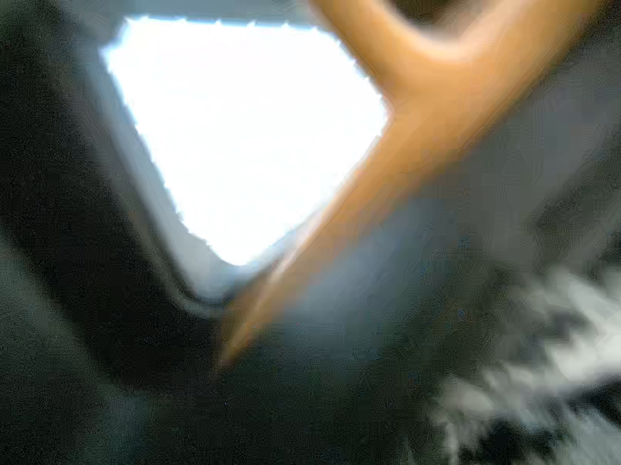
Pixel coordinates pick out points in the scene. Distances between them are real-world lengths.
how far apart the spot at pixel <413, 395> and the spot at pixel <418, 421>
0.6 centimeters.
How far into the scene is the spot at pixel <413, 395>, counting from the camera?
4.9 centimeters.
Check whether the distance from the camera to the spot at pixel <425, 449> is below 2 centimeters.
Nope.
